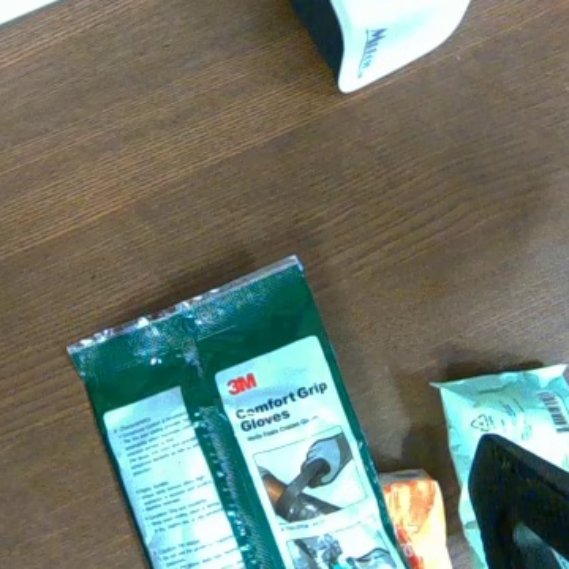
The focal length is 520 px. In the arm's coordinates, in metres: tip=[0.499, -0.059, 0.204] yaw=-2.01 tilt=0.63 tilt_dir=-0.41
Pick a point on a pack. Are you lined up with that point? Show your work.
Pack: at (242, 463)
Spot straight below the gripper: (225, 406)
Offset right in the picture ≈ 0.010 m
Offset up in the picture ≈ -0.030 m
Picture right, in the arm's axes = (cos(yaw), sin(yaw)) = (cos(-2.01), sin(-2.01)) = (-0.425, -0.905)
Picture up, in the arm's axes = (-sin(yaw), cos(yaw)) = (0.905, -0.425)
Move = offset right × picture right + offset up × picture up = 0.010 × (-0.425, -0.905) + (-0.030) × (0.905, -0.425) = (-0.031, 0.004) m
Target = tip + move = (0.499, -0.059) + (-0.031, 0.004) = (0.468, -0.055) m
Distance to move = √((-0.031)² + 0.004²) = 0.031 m
Lined up (within 0.02 m)? 0.031 ≥ 0.02, so no
